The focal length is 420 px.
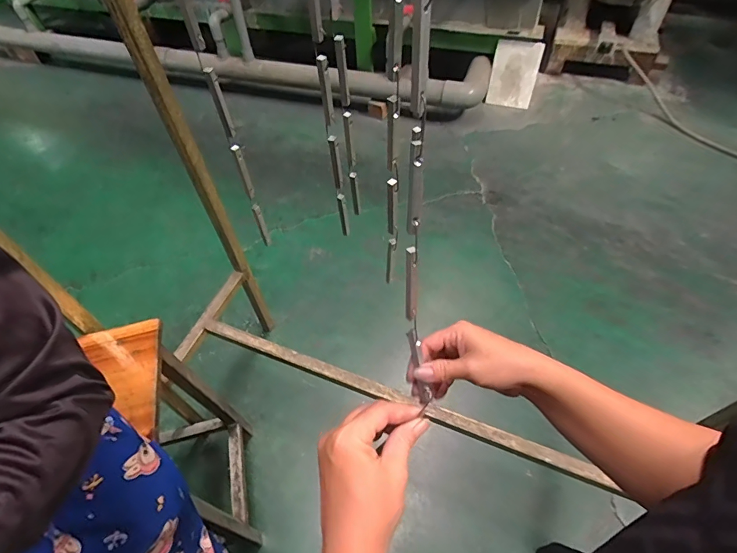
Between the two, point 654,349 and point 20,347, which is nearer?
point 20,347

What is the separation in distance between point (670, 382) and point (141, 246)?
1993 millimetres

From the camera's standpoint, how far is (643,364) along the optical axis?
1.43 m

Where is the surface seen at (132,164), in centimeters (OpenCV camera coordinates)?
(-114.8, -54.7, 204.0)

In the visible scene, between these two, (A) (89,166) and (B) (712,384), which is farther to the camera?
(A) (89,166)

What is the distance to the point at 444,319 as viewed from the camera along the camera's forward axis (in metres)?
1.53

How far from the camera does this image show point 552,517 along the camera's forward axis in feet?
3.71

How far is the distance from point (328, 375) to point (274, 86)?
1.82 meters

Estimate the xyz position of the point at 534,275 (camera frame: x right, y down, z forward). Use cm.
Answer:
(62.0, -0.2, 157.8)

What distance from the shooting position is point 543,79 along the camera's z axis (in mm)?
2349

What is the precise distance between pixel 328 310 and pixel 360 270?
17.3 cm

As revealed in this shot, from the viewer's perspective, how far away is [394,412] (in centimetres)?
33.1

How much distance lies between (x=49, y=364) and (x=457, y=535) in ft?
3.52

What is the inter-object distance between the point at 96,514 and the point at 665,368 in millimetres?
1600

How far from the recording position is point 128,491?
49.3 centimetres

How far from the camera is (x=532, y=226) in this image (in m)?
1.78

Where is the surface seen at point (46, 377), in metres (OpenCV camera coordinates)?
(-0.262, 0.082, 0.342)

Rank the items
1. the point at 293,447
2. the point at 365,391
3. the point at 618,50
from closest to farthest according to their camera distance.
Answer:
the point at 365,391
the point at 293,447
the point at 618,50

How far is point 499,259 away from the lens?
1.63 meters

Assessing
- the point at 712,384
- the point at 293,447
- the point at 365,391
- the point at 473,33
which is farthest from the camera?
the point at 473,33

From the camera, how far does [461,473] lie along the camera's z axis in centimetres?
120.5

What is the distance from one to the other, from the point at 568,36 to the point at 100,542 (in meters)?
2.84

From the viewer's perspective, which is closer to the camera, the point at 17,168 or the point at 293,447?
the point at 293,447
